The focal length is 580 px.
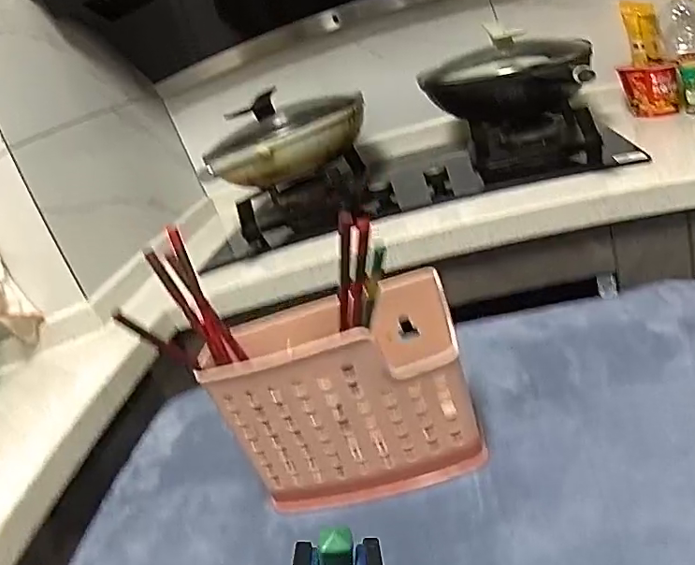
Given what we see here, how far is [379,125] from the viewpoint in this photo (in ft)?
4.306

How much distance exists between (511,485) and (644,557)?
12.1 cm

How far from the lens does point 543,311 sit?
599mm

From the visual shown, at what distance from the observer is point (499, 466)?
1.383 feet

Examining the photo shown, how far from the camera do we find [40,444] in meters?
0.619

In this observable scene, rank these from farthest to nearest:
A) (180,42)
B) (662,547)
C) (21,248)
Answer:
(180,42)
(21,248)
(662,547)

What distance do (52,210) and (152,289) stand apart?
24.3cm

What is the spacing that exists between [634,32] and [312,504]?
1.175 meters

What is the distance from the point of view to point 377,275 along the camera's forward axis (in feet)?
1.150

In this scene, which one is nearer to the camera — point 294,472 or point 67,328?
point 294,472

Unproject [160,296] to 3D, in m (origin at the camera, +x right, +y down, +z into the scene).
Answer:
(-0.319, 0.016, 0.962)

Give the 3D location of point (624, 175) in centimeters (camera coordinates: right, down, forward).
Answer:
(38.9, -17.0, 75.7)

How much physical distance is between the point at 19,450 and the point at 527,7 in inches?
49.42

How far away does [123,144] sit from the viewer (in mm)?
1141

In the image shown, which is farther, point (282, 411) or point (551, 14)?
point (551, 14)

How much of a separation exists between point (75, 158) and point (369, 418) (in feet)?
2.768

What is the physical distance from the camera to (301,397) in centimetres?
40.2

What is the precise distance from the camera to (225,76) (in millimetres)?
1309

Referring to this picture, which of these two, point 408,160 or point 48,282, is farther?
point 408,160

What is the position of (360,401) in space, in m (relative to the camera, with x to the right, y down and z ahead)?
(0.009, 0.085, 0.407)

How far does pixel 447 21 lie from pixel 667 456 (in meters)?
1.081

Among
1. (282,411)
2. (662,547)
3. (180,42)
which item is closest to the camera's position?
(662,547)

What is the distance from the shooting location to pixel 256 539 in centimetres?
43.8
